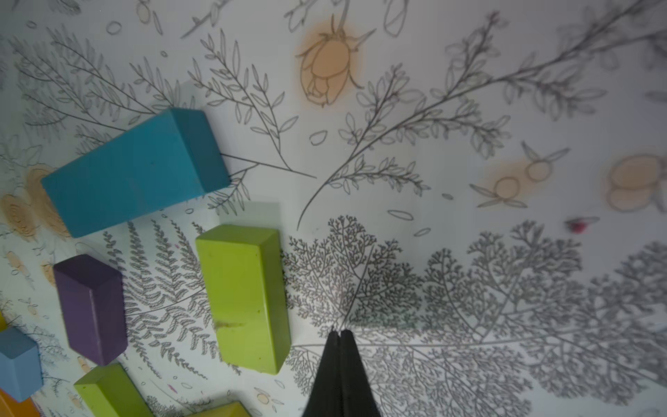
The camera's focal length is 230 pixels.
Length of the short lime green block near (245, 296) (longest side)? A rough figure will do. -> approx. 6 cm
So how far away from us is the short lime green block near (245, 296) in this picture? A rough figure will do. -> approx. 9 cm
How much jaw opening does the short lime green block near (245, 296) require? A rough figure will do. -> approx. 3 cm
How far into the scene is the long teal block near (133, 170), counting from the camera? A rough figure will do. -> approx. 9 cm
